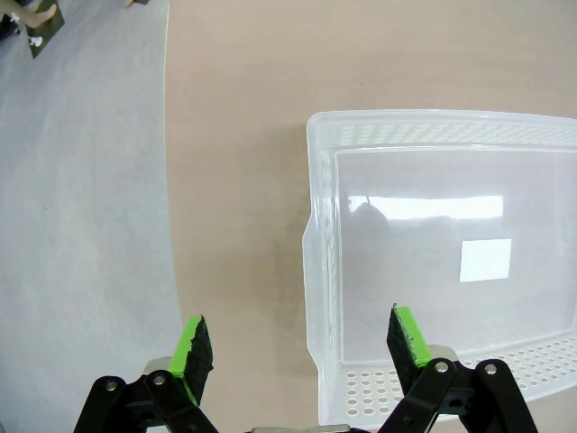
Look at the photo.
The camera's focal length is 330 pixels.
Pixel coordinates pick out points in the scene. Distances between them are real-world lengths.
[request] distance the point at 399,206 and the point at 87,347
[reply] The distance is about 167.4 cm.
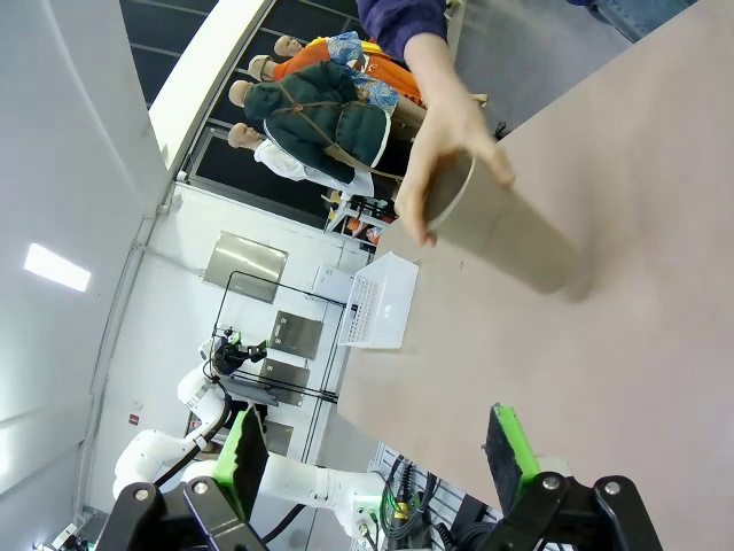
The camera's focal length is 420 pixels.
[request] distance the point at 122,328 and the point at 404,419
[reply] The distance is about 392.5 cm.
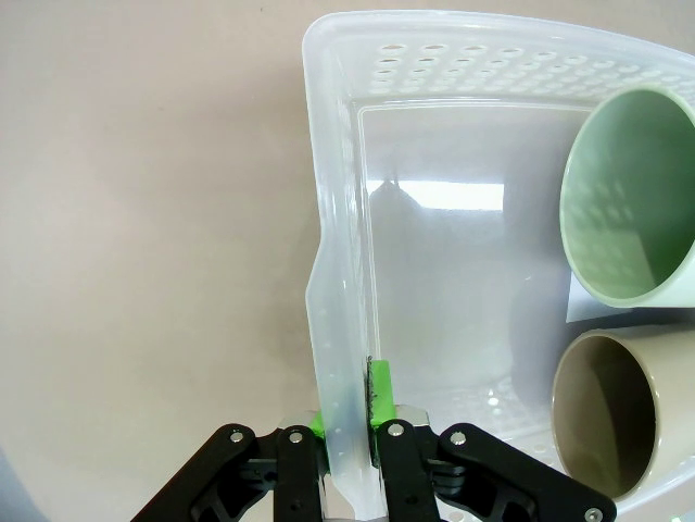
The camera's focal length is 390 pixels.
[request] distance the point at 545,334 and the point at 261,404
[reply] The distance is about 16.5 cm.
